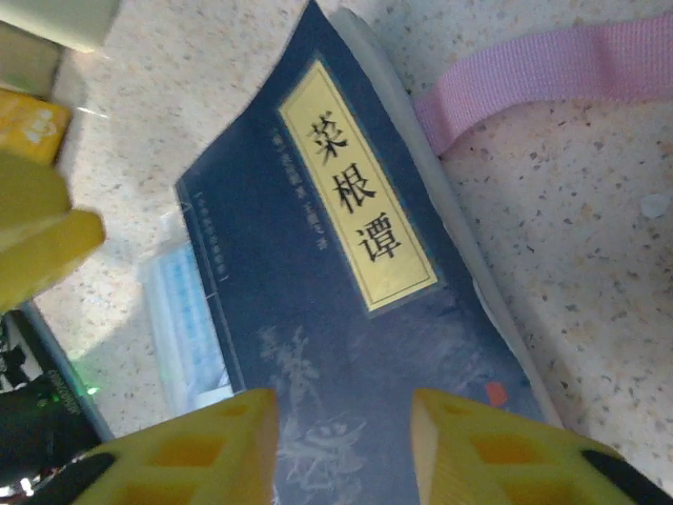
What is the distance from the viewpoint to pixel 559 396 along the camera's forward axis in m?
0.141

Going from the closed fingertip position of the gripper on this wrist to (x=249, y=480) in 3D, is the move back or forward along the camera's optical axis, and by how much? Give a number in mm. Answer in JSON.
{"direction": "back", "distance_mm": 22}

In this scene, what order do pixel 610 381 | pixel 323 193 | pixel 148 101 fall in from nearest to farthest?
pixel 610 381, pixel 323 193, pixel 148 101

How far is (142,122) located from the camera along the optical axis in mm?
262

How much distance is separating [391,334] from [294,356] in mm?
47

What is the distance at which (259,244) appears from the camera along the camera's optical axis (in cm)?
18.7

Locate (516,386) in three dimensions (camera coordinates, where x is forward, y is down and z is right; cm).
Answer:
(12.9, 4.1, 5.7)

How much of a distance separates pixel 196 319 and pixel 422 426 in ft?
0.569

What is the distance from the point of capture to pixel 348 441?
16.2 cm

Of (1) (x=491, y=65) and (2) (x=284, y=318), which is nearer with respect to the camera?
(1) (x=491, y=65)

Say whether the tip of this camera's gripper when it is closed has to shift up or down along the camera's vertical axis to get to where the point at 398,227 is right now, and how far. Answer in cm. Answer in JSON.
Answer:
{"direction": "up", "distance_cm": 4.5}

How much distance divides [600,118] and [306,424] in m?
0.159

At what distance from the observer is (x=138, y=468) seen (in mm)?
61

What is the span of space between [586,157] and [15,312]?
412 mm

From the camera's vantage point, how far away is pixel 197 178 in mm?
210

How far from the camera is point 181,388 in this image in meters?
0.233

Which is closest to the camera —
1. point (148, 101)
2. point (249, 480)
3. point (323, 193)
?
point (249, 480)

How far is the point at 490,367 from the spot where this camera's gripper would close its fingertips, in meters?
0.063

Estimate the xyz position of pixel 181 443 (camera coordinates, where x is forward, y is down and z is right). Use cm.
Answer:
(7.2, 3.3, -2.8)

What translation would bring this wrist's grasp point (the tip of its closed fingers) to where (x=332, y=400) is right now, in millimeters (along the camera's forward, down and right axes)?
(73, 24, -4)

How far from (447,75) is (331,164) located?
5.4 centimetres

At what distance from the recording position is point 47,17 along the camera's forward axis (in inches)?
10.27

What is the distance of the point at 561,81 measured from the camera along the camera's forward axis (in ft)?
0.457

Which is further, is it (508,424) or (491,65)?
(491,65)

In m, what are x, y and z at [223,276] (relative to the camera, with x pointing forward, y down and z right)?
(0.201, 0.009, -0.056)

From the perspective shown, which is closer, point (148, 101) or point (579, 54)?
point (579, 54)

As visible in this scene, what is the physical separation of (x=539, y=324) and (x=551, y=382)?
0.067ft
